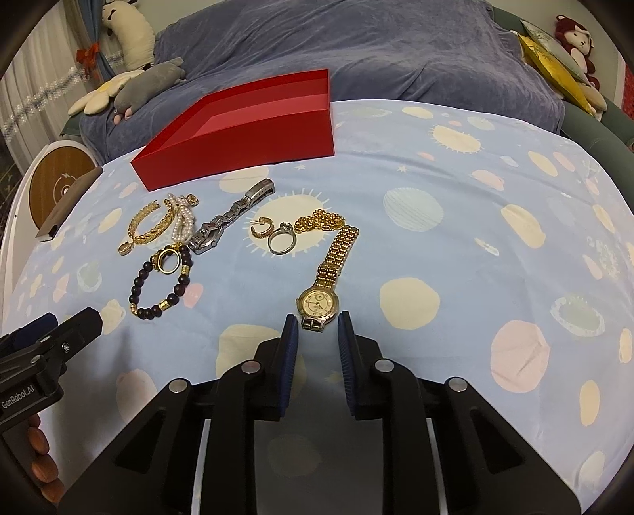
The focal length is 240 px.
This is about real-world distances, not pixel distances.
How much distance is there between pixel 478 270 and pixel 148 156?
32.8 centimetres

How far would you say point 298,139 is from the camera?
0.207 meters

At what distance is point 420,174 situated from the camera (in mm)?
196

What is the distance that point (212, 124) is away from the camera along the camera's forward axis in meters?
0.360

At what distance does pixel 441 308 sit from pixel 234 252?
141 millimetres

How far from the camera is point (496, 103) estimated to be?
55.2cm

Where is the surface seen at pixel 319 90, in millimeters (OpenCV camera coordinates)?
(5, -288, 351)

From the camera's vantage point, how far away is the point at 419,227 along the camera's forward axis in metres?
0.160

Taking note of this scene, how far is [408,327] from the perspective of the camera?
0.394ft

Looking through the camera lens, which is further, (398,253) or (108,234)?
(108,234)

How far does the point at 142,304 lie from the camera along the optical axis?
149 millimetres

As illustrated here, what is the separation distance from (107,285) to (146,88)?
1203mm

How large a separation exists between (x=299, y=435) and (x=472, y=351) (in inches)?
3.86

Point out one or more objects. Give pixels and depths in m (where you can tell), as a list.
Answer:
- gold chain (321, 221)
- empty red box (253, 126): 0.195 m
- gold watch (323, 288): 0.139 m
- silver watch (225, 221): 0.187 m

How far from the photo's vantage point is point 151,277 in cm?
16.4

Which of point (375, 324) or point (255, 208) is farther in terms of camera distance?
point (255, 208)

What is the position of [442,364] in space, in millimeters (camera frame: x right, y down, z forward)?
(64, 55, 104)

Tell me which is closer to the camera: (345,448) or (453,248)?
(345,448)
